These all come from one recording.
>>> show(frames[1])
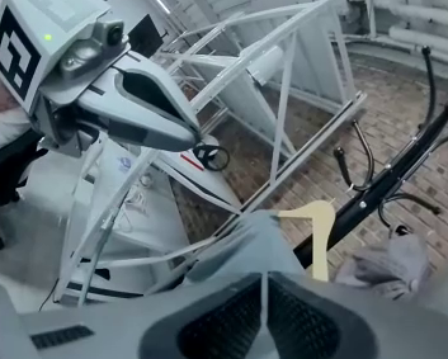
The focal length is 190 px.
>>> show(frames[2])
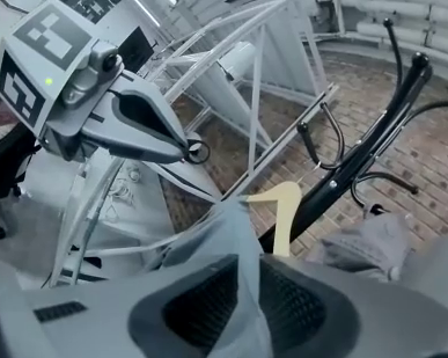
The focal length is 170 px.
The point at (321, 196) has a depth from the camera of 304 mm.
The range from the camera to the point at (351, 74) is 901 mm.
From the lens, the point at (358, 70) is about 878 mm away.
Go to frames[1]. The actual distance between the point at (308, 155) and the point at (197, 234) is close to 883 mm.
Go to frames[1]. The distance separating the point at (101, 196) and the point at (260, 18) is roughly 1224 mm.
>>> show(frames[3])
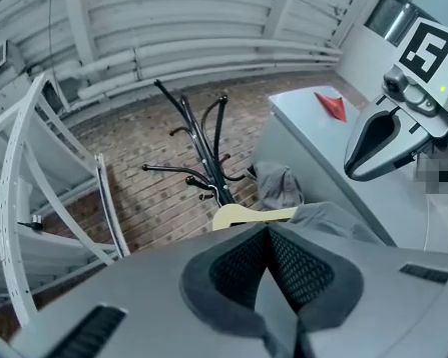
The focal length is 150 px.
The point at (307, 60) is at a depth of 1710 mm.
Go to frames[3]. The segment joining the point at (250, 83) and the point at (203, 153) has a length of 1511 mm.
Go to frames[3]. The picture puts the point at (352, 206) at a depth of 369 mm.
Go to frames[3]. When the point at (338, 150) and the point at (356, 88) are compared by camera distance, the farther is the point at (356, 88).
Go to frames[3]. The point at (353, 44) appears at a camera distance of 1469 mm.
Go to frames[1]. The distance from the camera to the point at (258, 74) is 796 mm.
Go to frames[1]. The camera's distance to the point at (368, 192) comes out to 321 mm.
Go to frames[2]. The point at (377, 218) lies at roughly 185 mm from the camera.
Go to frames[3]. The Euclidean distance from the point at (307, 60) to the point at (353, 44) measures 1303 mm.
